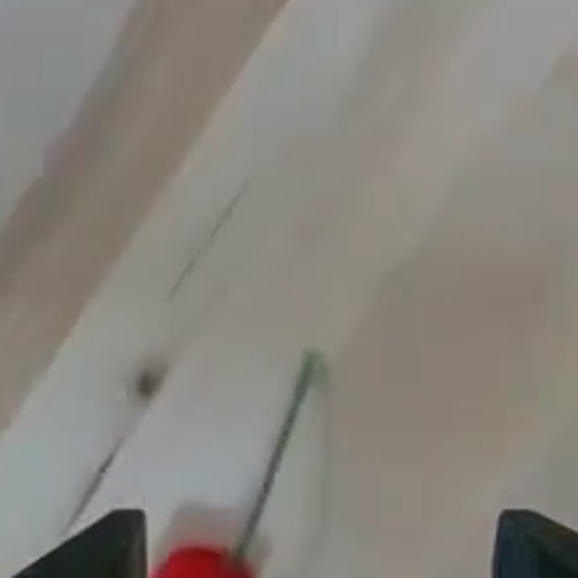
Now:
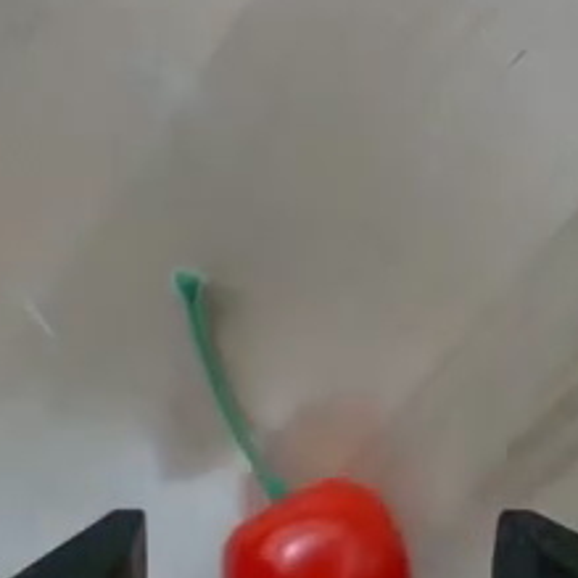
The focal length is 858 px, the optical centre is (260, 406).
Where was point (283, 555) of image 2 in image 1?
out of view
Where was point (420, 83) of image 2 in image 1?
out of view
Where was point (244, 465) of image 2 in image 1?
out of view
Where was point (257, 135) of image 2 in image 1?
out of view
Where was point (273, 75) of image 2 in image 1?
out of view
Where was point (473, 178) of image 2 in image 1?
out of view
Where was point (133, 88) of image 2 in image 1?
out of view
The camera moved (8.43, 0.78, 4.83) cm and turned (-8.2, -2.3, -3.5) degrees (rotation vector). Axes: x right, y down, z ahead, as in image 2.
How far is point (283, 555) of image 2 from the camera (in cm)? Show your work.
In image 1: out of view, so can't triangulate
Depth ≈ 10.7 cm
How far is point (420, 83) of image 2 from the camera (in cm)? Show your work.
In image 1: out of view, so can't triangulate
Depth ≈ 9.7 cm
